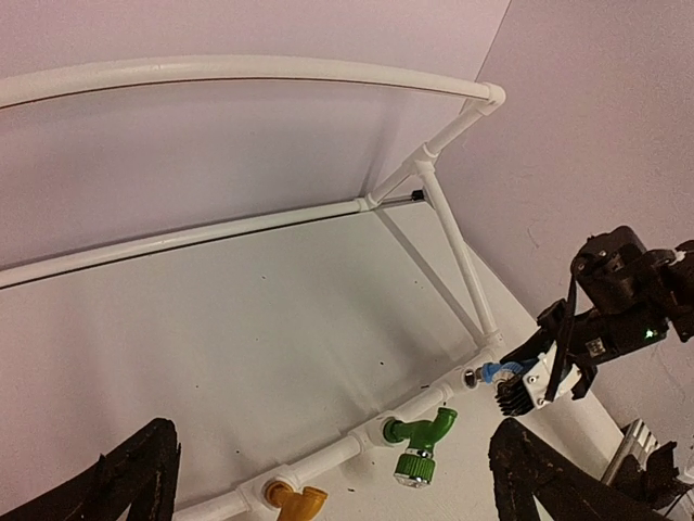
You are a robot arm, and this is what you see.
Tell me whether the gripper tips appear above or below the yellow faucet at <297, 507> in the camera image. above
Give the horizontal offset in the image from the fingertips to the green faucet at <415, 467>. right 7.4 centimeters
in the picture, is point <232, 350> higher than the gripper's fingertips yes
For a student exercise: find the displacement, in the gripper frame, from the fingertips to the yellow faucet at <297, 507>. left 3.3 centimeters, down 20.4 centimeters and forward 7.4 centimeters
